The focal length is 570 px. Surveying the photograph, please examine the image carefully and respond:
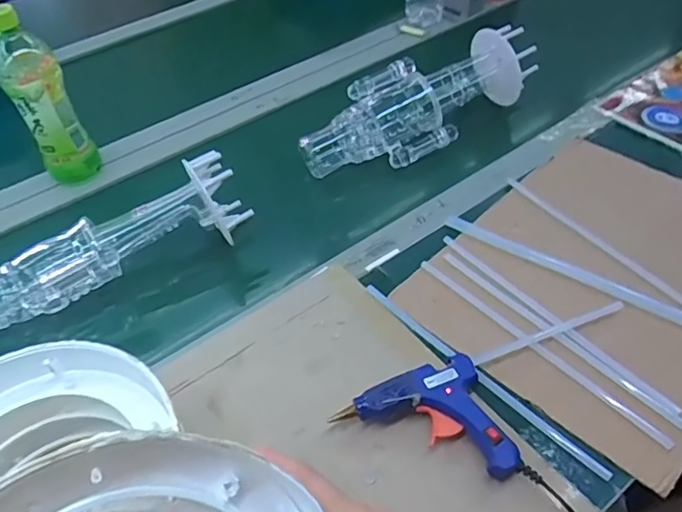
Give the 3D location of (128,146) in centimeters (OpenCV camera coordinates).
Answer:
(-30.1, -15.5, 79.5)

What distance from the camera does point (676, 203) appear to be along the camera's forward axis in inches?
26.84

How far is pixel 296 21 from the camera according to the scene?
1313 mm

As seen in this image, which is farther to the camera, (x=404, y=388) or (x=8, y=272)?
(x=8, y=272)

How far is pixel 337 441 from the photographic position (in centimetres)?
47.6

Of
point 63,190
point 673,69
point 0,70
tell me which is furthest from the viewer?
point 673,69

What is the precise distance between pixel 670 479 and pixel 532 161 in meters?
0.399

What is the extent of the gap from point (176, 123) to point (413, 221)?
404 mm

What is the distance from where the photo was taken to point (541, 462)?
44.5 centimetres

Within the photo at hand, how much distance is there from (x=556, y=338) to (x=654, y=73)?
0.499 metres

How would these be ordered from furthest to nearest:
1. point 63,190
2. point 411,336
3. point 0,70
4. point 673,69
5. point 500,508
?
point 673,69 → point 63,190 → point 0,70 → point 411,336 → point 500,508

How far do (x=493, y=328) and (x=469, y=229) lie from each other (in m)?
0.130

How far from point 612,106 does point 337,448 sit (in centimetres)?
65.9

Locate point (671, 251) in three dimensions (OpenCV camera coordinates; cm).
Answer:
(42.2, -0.6, 72.8)

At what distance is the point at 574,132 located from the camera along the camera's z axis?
731 mm

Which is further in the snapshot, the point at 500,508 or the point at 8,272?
the point at 8,272

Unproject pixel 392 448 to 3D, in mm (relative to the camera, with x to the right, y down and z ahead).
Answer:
(42, 160, 470)

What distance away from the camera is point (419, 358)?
1.721ft

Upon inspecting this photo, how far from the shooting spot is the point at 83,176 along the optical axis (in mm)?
733

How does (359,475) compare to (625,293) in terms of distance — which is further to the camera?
(625,293)

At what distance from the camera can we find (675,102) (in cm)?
79.6

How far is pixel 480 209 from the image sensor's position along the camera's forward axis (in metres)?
0.651

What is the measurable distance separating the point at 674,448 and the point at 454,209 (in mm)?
318
